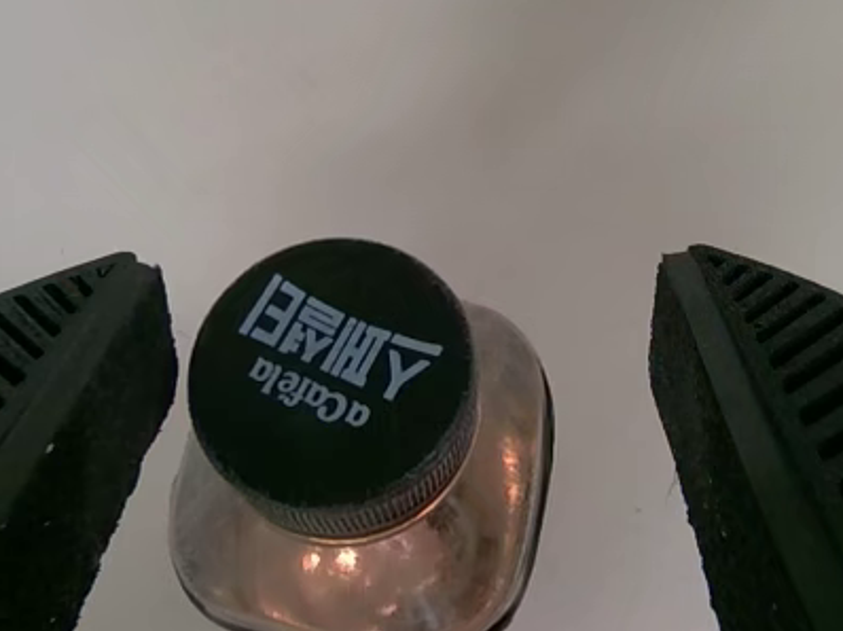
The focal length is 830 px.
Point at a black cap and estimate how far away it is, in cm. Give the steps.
Location: (333, 392)
Endpoints: (332, 240), (332, 536)
Span in the image = 536 - 240 = 296 px
Real span: about 3.9 cm
Distance from the camera = focal length * real span / span in the image = 830 * 3.9 / 296 = 10.9 cm
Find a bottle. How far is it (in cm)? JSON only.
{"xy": [363, 481], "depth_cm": 10.1}
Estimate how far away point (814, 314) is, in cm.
10.1
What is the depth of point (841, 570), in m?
0.07
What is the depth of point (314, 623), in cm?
12.5
